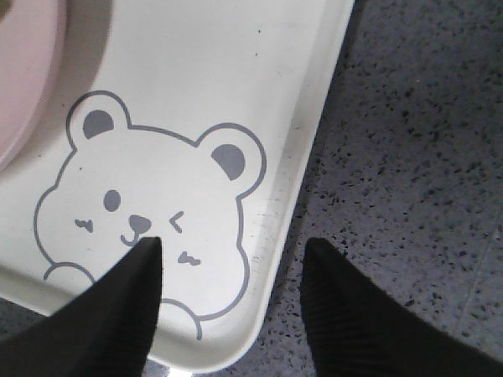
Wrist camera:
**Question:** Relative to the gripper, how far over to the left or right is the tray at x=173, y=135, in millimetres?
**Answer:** left by 28 millimetres

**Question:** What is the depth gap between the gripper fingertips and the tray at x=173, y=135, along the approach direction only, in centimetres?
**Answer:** around 8.7 centimetres

